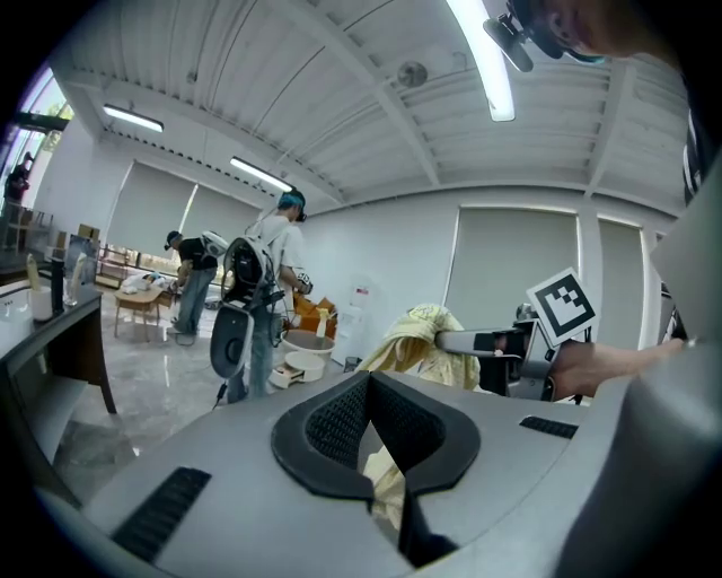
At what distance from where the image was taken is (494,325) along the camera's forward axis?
160.9 cm

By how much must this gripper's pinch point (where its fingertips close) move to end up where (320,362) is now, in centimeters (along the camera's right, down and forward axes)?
(-49.1, 77.7, 167.1)

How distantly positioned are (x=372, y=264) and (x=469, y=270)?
4.601ft

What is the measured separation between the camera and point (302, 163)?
2.31m

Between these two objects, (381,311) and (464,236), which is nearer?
(464,236)

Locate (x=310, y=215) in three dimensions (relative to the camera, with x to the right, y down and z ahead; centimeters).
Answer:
(-133.8, -184.0, 397.2)

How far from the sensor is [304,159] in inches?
87.84

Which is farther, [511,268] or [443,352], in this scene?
[511,268]

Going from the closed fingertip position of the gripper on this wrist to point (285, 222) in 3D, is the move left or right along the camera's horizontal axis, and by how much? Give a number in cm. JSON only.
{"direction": "left", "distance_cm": 52.7}

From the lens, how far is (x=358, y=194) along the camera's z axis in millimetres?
2921

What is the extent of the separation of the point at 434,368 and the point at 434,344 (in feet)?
0.10

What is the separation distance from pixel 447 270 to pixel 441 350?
6.676 feet

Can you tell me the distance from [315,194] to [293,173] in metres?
1.04

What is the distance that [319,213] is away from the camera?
151.53 inches

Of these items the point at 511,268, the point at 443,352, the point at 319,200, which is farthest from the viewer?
the point at 319,200

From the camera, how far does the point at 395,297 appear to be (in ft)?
7.68

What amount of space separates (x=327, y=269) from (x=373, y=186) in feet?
5.72

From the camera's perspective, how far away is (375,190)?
8.777ft

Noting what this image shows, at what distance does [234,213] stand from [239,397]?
4.06 meters

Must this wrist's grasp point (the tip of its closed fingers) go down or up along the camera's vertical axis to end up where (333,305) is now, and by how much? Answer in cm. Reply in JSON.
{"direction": "down", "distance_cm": 24.0}

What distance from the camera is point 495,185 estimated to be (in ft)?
5.63

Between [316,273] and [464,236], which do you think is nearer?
[464,236]

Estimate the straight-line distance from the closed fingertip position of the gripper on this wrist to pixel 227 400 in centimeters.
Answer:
160.0

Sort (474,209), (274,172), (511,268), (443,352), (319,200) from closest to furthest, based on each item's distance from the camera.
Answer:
(443,352)
(511,268)
(474,209)
(274,172)
(319,200)

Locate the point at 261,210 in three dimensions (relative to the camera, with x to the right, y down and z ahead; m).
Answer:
(-2.599, -1.968, 3.703)

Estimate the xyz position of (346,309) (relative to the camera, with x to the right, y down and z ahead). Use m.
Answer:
(-0.244, 0.301, 2.372)

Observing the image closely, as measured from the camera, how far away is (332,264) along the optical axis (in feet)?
10.58
